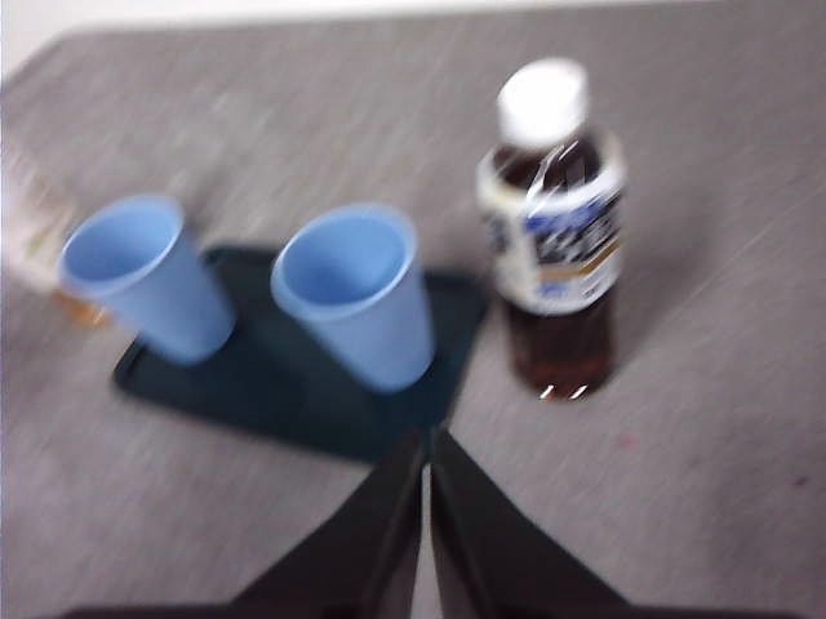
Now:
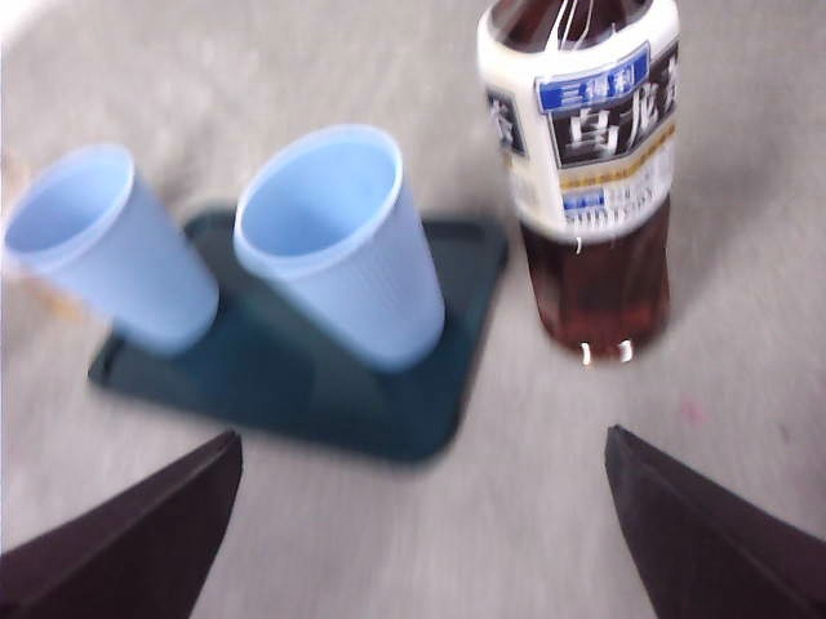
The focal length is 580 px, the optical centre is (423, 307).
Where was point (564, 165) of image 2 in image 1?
[540, 265]
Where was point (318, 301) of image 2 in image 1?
[335, 340]
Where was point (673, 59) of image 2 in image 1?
[620, 199]
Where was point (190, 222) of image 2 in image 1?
[208, 255]
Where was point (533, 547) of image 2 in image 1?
hidden
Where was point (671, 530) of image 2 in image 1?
on the gripper
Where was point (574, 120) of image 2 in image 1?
[549, 238]
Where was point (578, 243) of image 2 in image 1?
[545, 314]
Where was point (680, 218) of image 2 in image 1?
[626, 291]
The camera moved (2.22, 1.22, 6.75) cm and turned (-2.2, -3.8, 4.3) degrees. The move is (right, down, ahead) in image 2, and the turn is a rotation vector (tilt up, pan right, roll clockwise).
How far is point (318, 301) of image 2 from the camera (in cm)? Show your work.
In image 1: (335, 340)
Lens distortion: small
With the camera's turn undone = (335, 340) rotated by (2.2, 3.8, -4.3) degrees = (376, 323)
Parallax in x = 376 − 318 = 58 px
Pixels from centre = 376 − 423 = -47 px
Depth = (focal length × move right − pixels from centre × move ahead) / parallax = (580 × 2.22 − (-47) × 6.75) / 58 = (1287.6 − (-317.25)) / 58 = 1604.85 / 58 = 27.7 cm
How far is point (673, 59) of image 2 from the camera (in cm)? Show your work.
In image 1: (620, 199)
Lens distortion: small
With the camera's turn undone = (620, 199) rotated by (2.2, 3.8, -4.3) degrees = (656, 156)
Parallax in y = 156 − 59 = 97 px
Pixels from centre = 156 − 307 = -151 px
Depth = (focal length × move down − pixels from centre × move ahead) / parallax = (580 × 1.22 − (-151) × 6.75) / 97 = (707.6 − (-1019.25)) / 97 = 1726.85 / 97 = 17.8 cm
